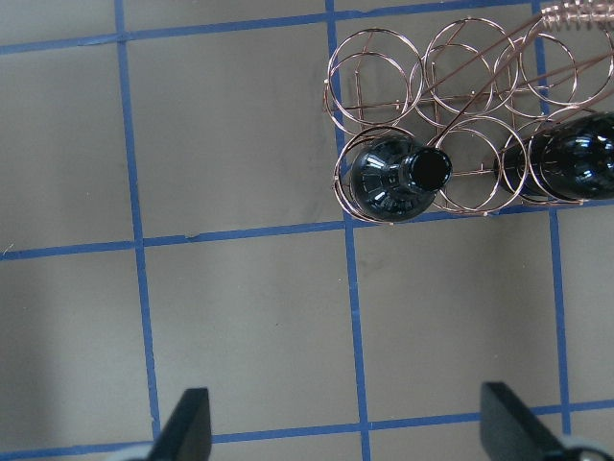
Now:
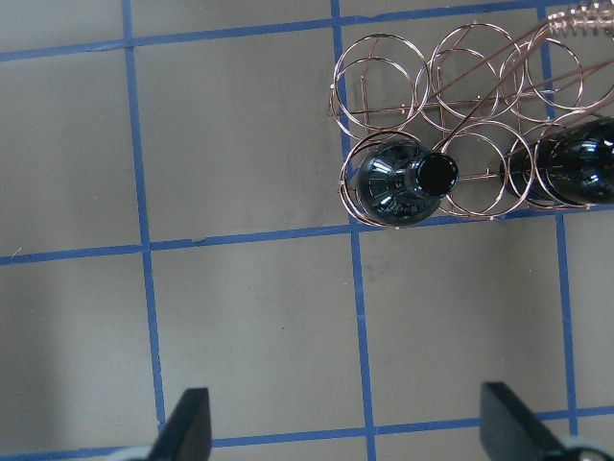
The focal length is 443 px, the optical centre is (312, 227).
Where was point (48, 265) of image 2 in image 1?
[40, 262]
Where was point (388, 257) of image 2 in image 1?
[382, 253]
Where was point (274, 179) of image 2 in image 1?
[268, 174]
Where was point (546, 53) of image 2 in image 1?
[540, 48]
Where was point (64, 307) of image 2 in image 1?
[57, 304]
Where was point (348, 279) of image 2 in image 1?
[343, 275]
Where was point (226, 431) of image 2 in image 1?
[220, 428]
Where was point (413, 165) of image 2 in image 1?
[406, 160]
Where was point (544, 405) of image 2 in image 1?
[537, 400]
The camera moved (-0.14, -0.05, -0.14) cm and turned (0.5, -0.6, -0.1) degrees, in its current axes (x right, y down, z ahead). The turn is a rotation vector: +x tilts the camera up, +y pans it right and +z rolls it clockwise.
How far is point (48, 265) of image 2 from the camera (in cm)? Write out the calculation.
In image 1: (40, 262)
Lens distortion: small
Corrected for the turn = (40, 262) rotated by (-0.5, 0.6, 0.1) degrees = (46, 265)
Shift in x = 46 − 48 = -2 px, too small to triangulate
Estimated depth ≈ 52.2 cm
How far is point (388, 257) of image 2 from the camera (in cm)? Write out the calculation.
In image 1: (382, 253)
Lens distortion: small
Corrected for the turn = (382, 253) rotated by (-0.5, 0.6, 0.1) degrees = (387, 257)
Shift in x = 387 − 388 = -1 px, too small to triangulate
Estimated depth ≈ 51.5 cm
